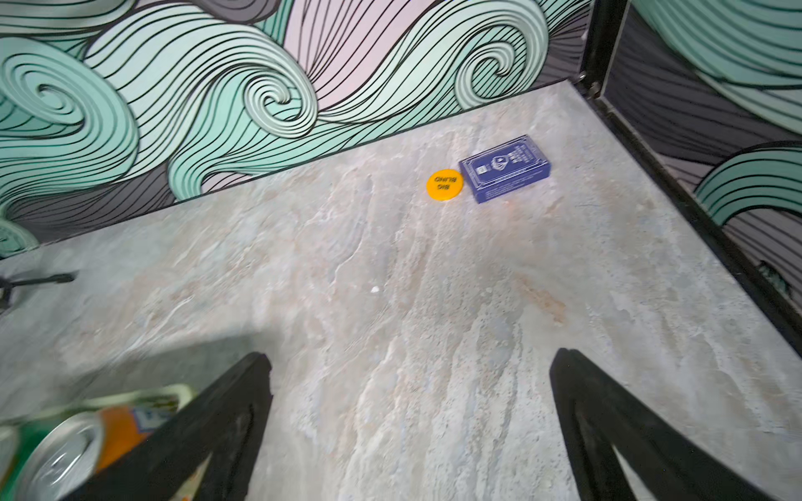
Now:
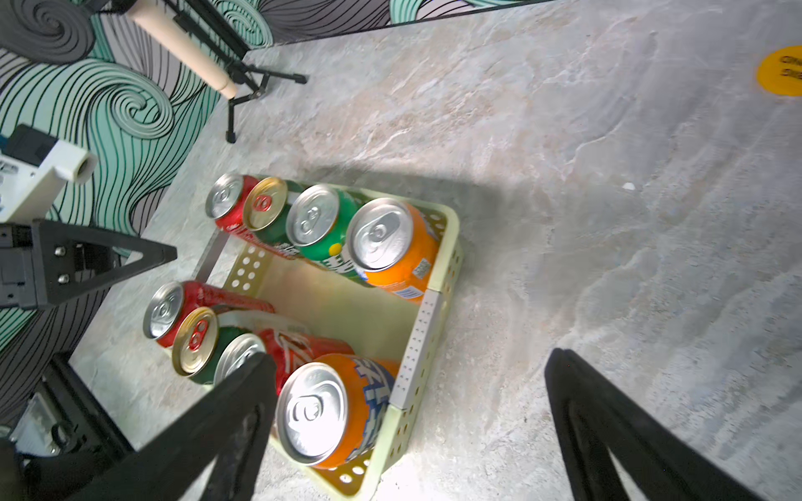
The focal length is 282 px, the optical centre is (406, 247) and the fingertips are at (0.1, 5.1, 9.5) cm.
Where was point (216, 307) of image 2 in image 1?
out of view
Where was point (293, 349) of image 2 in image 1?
out of view
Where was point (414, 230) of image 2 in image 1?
[105, 441]
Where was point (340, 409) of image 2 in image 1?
out of view
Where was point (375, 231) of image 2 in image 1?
[55, 466]
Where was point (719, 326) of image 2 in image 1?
[453, 383]
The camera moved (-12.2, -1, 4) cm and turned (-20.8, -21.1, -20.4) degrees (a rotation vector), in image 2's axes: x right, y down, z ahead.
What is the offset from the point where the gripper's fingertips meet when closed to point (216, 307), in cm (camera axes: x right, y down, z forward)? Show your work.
Match in image 1: out of view, so can't triangulate
Estimated depth ≈ 27.4 cm
Right of the camera ≈ -18.6 cm
Down from the camera ≈ 5.4 cm
From the fingertips = (right, down, depth) − fingertips = (-18.6, 5.4, 27.4) − (0.1, 5.1, 9.5) = (-18.7, 0.3, 17.9) cm
Would the fingertips close on that exact spot? no
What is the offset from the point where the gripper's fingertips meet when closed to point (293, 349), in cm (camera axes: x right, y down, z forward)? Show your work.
Match in image 1: out of view, so can't triangulate
Estimated depth ≈ 22.7 cm
Right of the camera ≈ -9.2 cm
Down from the camera ≈ 7.7 cm
From the fingertips = (right, down, depth) − fingertips = (-9.2, 7.7, 22.7) − (0.1, 5.1, 9.5) = (-9.3, 2.6, 13.2) cm
Would the fingertips close on that exact spot? no
